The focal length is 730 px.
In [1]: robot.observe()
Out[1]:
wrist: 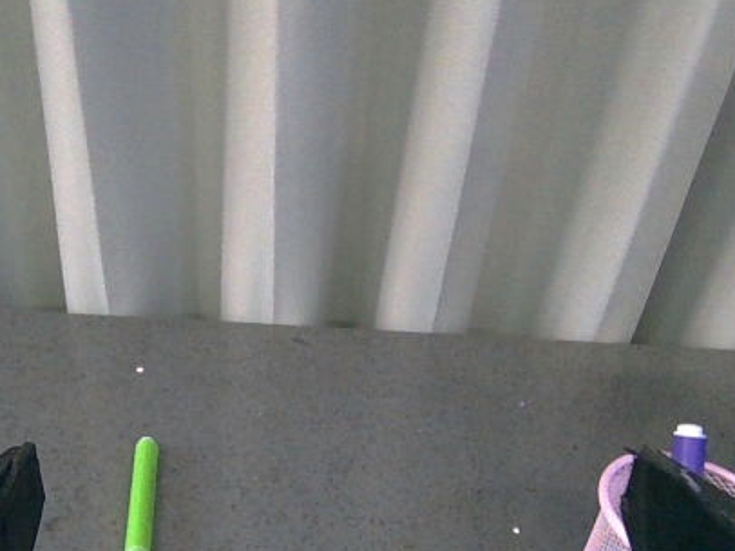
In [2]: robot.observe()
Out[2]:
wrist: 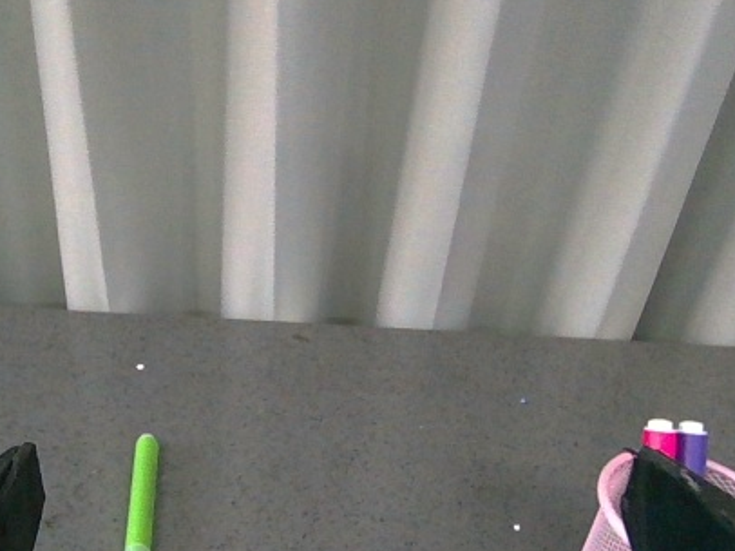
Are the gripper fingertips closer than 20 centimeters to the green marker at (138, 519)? No.
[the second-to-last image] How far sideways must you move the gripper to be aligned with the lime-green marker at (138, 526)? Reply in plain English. The side offset from the fingertips to the lime-green marker at (138, 526) works out to 8.3 centimeters left.
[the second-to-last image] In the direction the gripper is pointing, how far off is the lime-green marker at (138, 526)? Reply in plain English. The gripper's remaining advance to be level with the lime-green marker at (138, 526) is 24.3 centimeters.
